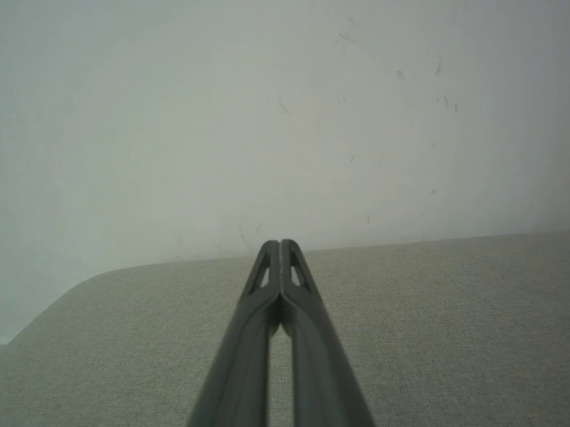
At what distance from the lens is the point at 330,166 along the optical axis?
19.47 inches

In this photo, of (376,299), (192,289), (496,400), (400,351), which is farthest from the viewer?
(192,289)

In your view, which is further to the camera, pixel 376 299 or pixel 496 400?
pixel 376 299

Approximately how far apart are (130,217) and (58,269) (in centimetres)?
22.1

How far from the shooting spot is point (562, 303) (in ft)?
0.912

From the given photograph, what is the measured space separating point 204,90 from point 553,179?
62.4 cm

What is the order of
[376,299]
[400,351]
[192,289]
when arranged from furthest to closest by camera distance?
[192,289] > [376,299] > [400,351]

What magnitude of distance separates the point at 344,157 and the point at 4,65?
0.565 m

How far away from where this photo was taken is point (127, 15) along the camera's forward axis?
40.1 cm

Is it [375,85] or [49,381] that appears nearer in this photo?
[49,381]

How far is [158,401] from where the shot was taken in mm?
259

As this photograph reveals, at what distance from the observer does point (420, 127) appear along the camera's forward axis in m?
0.464

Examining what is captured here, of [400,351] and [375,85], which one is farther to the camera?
[375,85]

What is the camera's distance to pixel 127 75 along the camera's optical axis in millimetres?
439

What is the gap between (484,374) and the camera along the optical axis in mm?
228

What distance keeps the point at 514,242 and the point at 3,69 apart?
32.28 inches

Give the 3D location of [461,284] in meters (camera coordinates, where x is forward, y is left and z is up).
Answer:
(0.335, -0.205, -0.083)

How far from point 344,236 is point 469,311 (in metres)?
0.279

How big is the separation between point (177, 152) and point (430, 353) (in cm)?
44.9

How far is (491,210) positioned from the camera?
0.528 metres

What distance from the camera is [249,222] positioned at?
54.4 centimetres

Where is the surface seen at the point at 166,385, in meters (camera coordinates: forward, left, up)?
(0.272, 0.110, -0.160)

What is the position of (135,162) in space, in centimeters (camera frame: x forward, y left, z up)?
(49.9, 25.7, 8.8)
